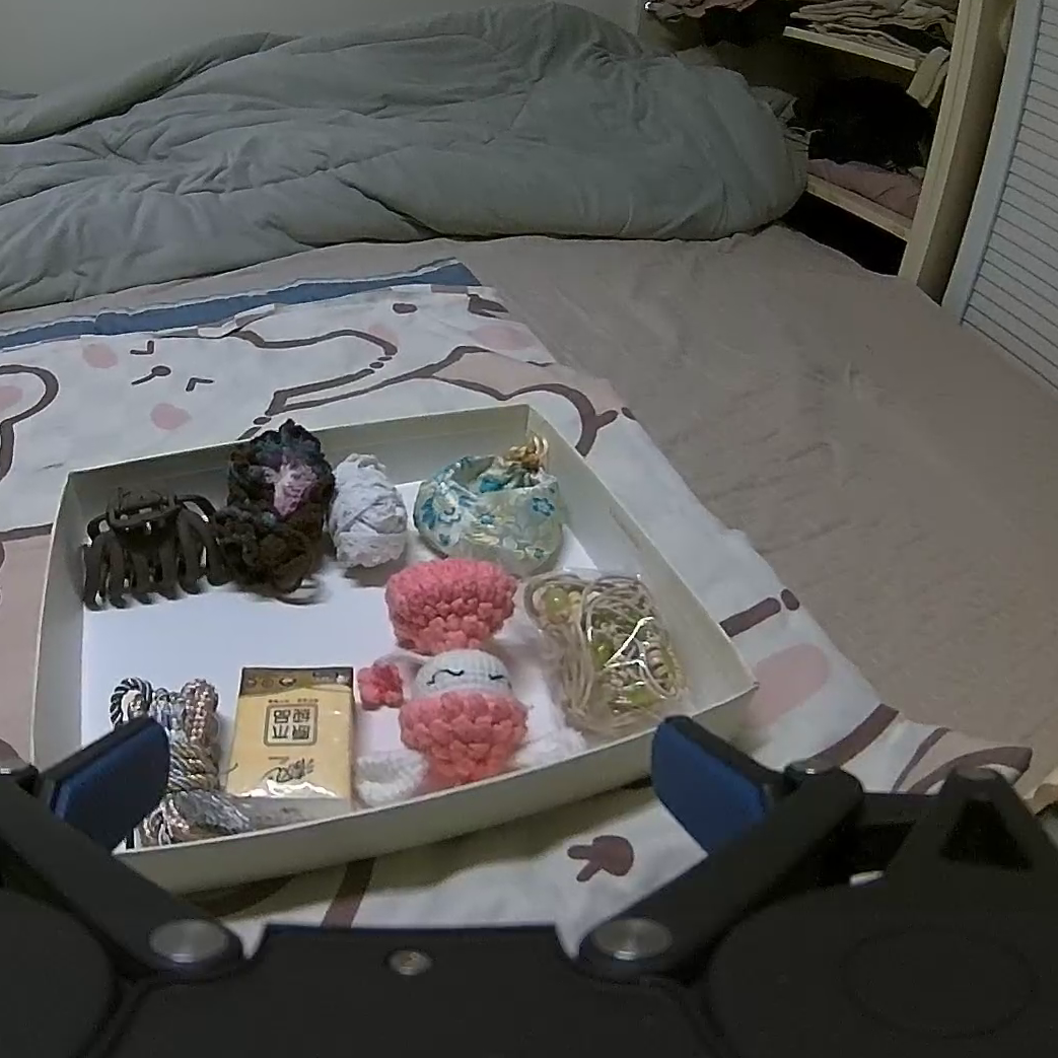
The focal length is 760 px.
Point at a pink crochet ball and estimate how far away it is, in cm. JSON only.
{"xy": [442, 604], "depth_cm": 34.1}
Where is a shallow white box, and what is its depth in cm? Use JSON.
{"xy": [206, 636], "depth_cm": 39.6}
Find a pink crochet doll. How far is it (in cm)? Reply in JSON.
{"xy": [460, 718], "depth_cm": 30.4}
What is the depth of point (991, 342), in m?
0.82
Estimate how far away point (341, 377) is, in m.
0.62
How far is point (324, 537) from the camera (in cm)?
45.7
